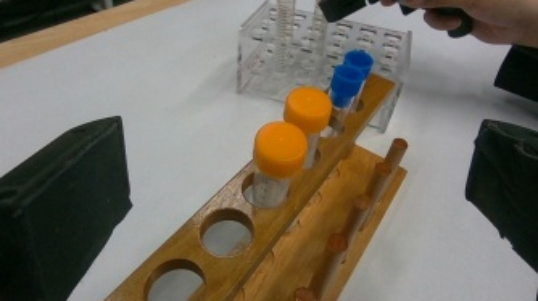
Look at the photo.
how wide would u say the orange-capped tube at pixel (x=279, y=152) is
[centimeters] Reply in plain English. roughly 1.8 cm
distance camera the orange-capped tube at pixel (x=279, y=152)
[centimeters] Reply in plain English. Roughly 13.2 cm.
